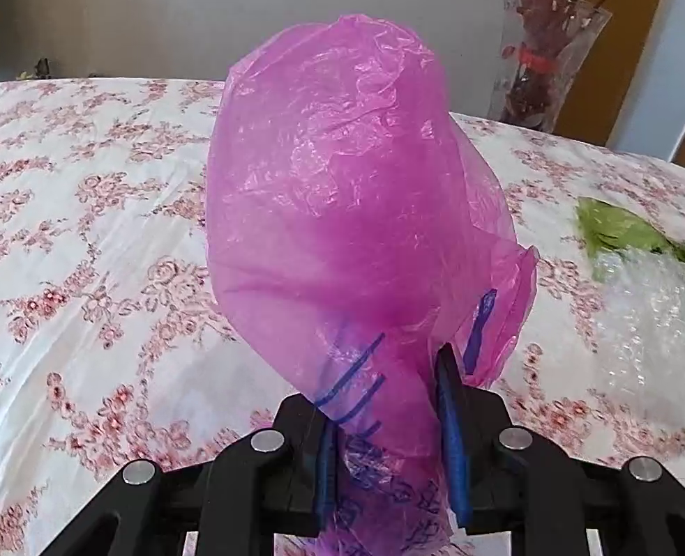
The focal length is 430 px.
How far is pixel column 367, row 242 from me, looking through this camera? (Unit: cm) Leave out the unit. 9.6
I'd like the distance from the camera to pixel column 365, row 504. (Unit: cm) Leave out the unit. 9.3
What's the range from the camera to pixel column 502, row 529? (Unit: cm) Leave out the unit. 6.4
I'd like to know which is nearer the camera: pixel column 531, row 148 or pixel column 416, row 147. pixel column 416, row 147
